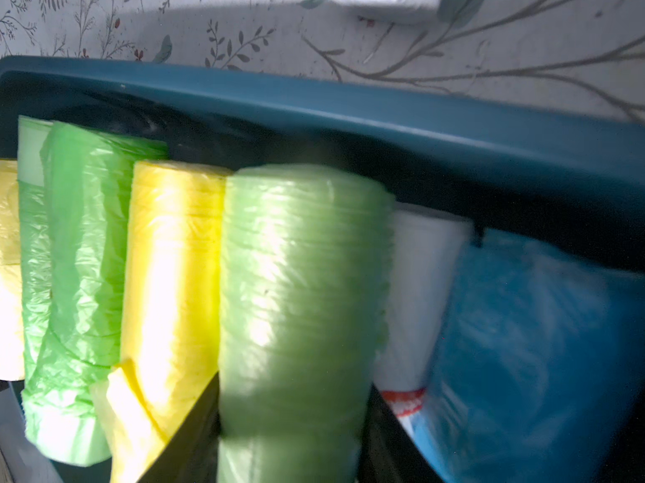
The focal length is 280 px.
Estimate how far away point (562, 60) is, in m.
0.096
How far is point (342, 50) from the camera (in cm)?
13.4
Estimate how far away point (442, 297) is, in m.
0.088
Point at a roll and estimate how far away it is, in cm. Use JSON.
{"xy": [305, 251], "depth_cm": 6.4}
